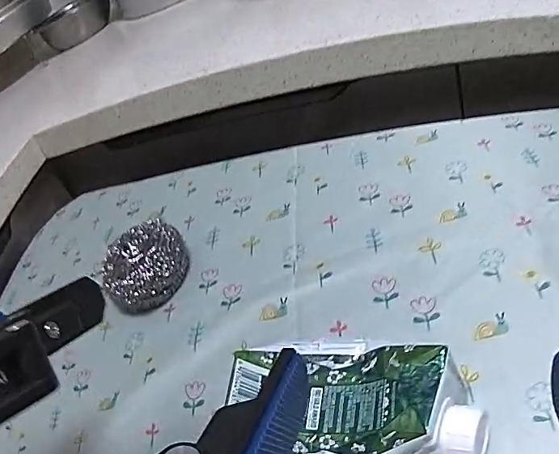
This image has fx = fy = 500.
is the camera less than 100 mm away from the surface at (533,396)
No.
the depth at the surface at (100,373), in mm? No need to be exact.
The camera is 346 mm from the surface at (100,373).
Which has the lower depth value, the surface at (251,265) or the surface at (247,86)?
The surface at (251,265) is nearer.
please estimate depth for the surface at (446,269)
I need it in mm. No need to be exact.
Around 293 mm.
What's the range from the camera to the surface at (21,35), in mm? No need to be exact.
It's 815 mm away.
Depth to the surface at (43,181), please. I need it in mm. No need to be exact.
599 mm, roughly.
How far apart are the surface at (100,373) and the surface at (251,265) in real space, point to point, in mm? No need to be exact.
They're about 141 mm apart.
